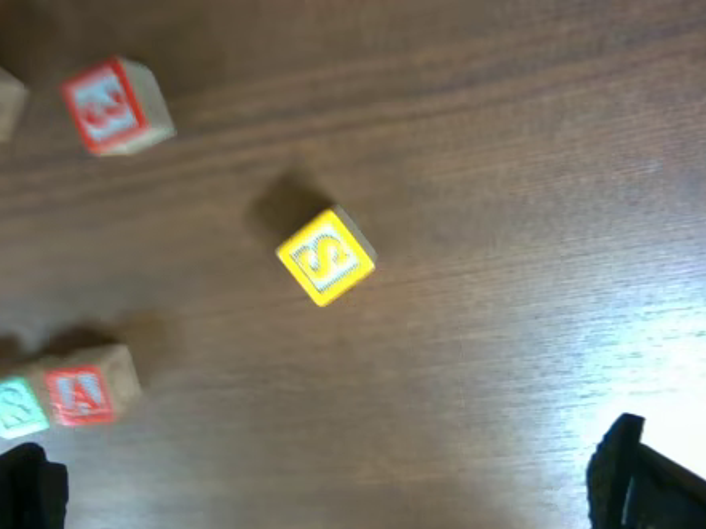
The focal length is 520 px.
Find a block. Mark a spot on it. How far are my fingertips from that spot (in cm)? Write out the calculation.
Where the fingertips would meet: at (299, 477), depth ≈ 9.5 cm
Block: at (328, 256), depth ≈ 22.0 cm
Ahead = object depth - fingertip depth = 22.0 - 9.5 = 12.5 cm
Right of the fingertips ≈ 1.2 cm
Down from the fingertips ≈ -4.8 cm
Distance = √(ahead² + right² + down²) = √(12.5² + 1.2² + (-4.8)²) = 13.4 cm
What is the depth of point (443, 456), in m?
0.27
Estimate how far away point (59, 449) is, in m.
0.30
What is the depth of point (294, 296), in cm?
25.8
